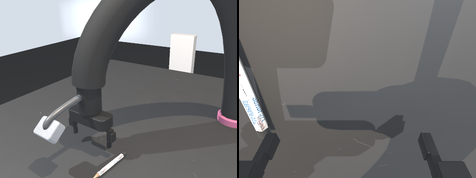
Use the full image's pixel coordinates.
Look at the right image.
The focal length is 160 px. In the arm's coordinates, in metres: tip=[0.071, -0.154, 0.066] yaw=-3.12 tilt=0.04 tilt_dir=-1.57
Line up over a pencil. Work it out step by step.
Pencil: pixel (252, 104)
Spot straight below the gripper: (349, 110)
Error right in the picture ≈ -0.074 m
Error up in the picture ≈ 0.016 m
Picture right, in the arm's axes = (cos(yaw), sin(yaw)) = (cos(-3.12), sin(-3.12)) = (-1.000, -0.022)
Picture up, in the arm's axes = (-sin(yaw), cos(yaw)) = (0.022, -1.000)
Move = error right × picture right + error up × picture up = -0.074 × (-1.000, -0.022) + 0.016 × (0.022, -1.000) = (0.074, -0.014) m
Goal = tip + move = (0.071, -0.154) + (0.074, -0.014) = (0.145, -0.168) m
Distance to move = √(0.074² + (-0.014)²) = 0.075 m
Lined up to begin with (within 0.02 m)? 0.075 ≥ 0.02, so no
